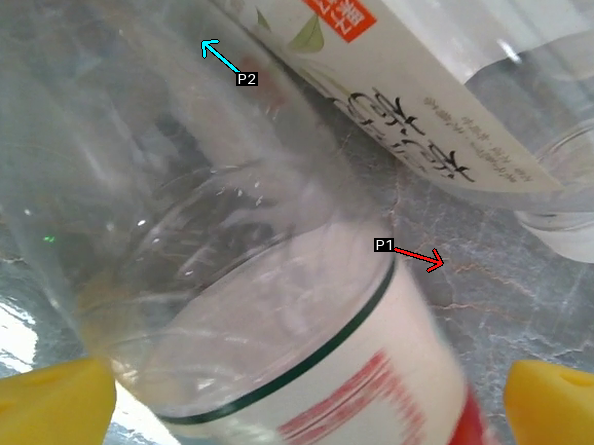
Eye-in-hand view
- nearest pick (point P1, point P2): point P2
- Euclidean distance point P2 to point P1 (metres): 0.11
